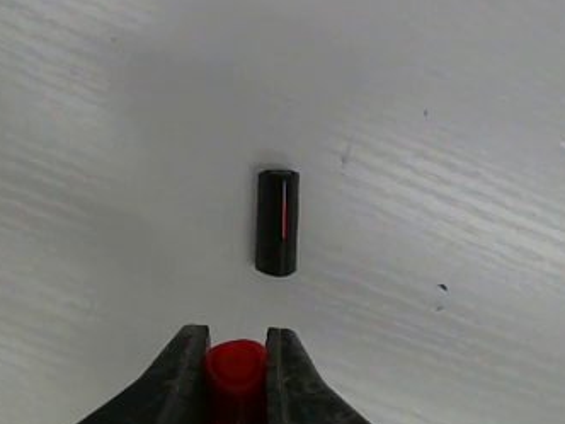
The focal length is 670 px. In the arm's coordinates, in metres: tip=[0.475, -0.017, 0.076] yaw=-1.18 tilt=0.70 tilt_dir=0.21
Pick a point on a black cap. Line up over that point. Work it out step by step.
Black cap: pixel (278, 184)
Spot straight below the gripper: (239, 338)
Offset right in the image ≈ 0.018 m
Offset up in the image ≈ 0.030 m
Image right, in the arm's axes = (cos(yaw), sin(yaw)) = (cos(-1.18), sin(-1.18)) = (0.381, -0.925)
Image up, in the arm's axes = (-sin(yaw), cos(yaw)) = (0.925, 0.381)
Move = offset right · image right + offset up · image up = 0.018 · (0.381, -0.925) + 0.030 · (0.925, 0.381) = (0.035, -0.005) m
Target = tip + move = (0.475, -0.017) + (0.035, -0.005) = (0.510, -0.022) m
Length of the move = √(0.035² + (-0.005)²) = 0.035 m
Already lined up (within 0.02 m)? 0.035 ≥ 0.02, so no
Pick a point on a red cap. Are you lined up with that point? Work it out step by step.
Red cap: pixel (235, 397)
Spot straight below the gripper: (239, 338)
Offset right in the image ≈ -0.004 m
Offset up in the image ≈ -0.002 m
Image right, in the arm's axes = (cos(yaw), sin(yaw)) = (cos(-1.18), sin(-1.18)) = (0.381, -0.925)
Image up, in the arm's axes = (-sin(yaw), cos(yaw)) = (0.925, 0.381)
Move = offset right · image right + offset up · image up = -0.004 · (0.381, -0.925) + (-0.002) · (0.925, 0.381) = (-0.003, 0.003) m
Target = tip + move = (0.475, -0.017) + (-0.003, 0.003) = (0.472, -0.014) m
Length of the move = √((-0.003)² + 0.003²) = 0.004 m
Lined up (within 0.02 m)? 0.004 < 0.02, so yes
